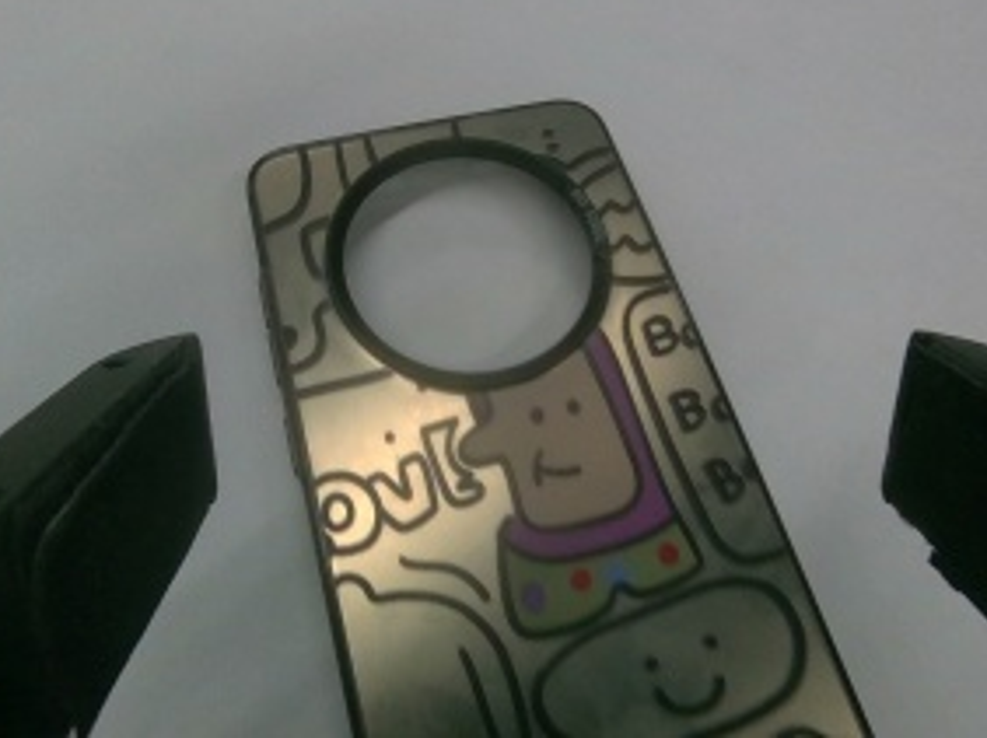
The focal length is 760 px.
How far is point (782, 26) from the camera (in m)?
0.203
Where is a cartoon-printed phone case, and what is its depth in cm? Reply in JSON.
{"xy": [568, 592], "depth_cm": 12.6}
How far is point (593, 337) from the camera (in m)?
0.148
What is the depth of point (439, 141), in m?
0.167
